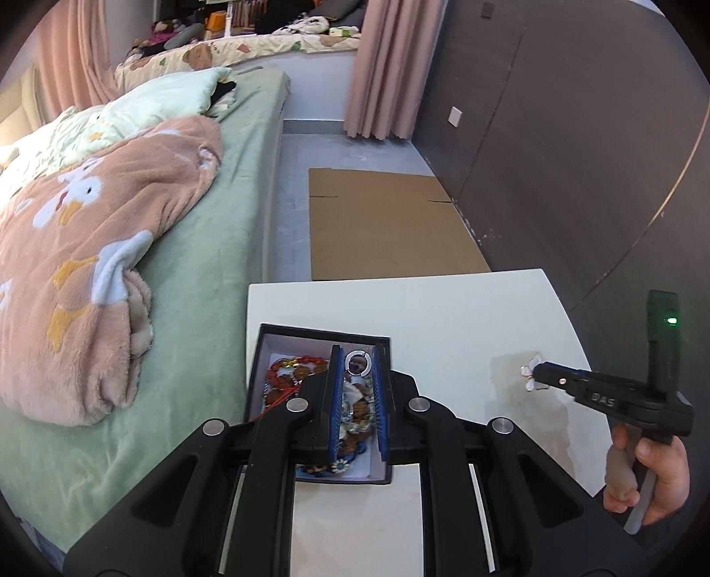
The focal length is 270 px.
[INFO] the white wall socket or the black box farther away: white wall socket
